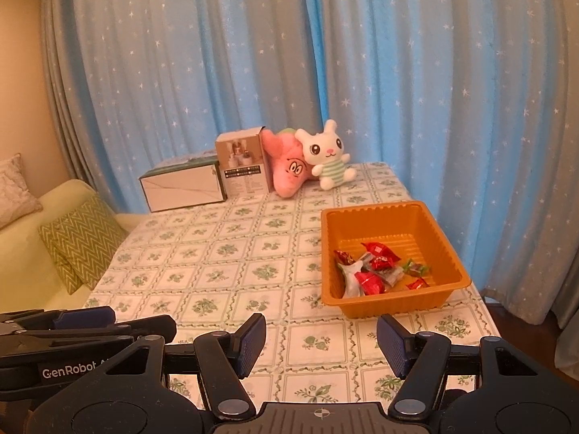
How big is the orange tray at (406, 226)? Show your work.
True span ≈ 21.5 cm
Edge pixels: (322, 265), (455, 252)
Span in the image = √((455 - 322)² + (265 - 252)²) = 134 px
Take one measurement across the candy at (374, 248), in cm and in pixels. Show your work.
True span ≈ 6.8 cm
Edge pixels: (362, 244), (396, 255)
Span in the image = √((396 - 362)² + (255 - 244)²) = 36 px
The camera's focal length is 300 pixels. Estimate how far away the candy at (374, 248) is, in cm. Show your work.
Depth = focal length × true span / span in the image = 300 × 6.8 / 36 = 56.7 cm
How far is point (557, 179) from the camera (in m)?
0.86
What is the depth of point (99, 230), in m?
1.21
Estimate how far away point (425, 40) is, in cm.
76.0
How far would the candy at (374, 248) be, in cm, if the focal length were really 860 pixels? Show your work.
Depth = focal length × true span / span in the image = 860 × 6.8 / 36 = 162.4 cm
